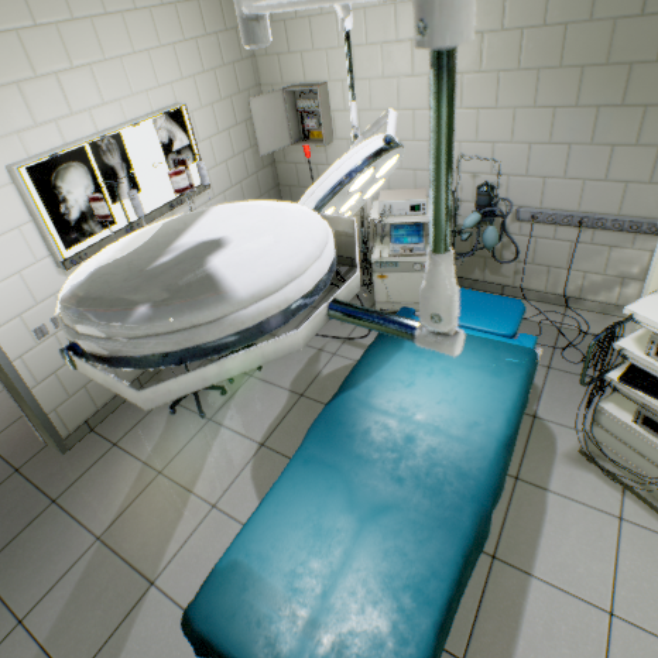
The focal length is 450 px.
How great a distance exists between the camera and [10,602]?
8.24 ft

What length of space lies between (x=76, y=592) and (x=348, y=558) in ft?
5.96

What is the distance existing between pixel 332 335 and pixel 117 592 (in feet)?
7.67

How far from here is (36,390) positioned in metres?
2.96

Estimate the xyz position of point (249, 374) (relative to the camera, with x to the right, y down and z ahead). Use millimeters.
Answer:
(-666, 361, 3711)

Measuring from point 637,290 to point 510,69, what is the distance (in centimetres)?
190

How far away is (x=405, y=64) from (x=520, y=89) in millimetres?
855

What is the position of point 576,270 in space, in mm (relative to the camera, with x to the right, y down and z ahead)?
(1947, -485, 3717)

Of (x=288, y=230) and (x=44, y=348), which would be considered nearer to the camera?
(x=288, y=230)

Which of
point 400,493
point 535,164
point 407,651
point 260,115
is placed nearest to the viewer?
point 407,651

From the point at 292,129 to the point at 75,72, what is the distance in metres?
1.91

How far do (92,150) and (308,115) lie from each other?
2004 millimetres

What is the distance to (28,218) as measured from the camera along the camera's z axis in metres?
2.62

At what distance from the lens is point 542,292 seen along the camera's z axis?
395 centimetres

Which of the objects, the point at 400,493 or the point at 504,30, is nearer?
the point at 400,493

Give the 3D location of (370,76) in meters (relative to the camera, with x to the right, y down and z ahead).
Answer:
(0.33, -2.05, 3.53)

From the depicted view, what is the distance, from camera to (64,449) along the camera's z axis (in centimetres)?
326

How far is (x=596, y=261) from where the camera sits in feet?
11.8

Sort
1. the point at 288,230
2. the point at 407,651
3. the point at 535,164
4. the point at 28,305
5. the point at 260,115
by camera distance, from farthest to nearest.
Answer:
the point at 260,115
the point at 535,164
the point at 28,305
the point at 407,651
the point at 288,230

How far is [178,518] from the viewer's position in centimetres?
280

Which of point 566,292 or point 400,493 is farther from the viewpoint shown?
point 566,292

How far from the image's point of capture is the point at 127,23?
2809 millimetres

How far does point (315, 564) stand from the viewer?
164 cm
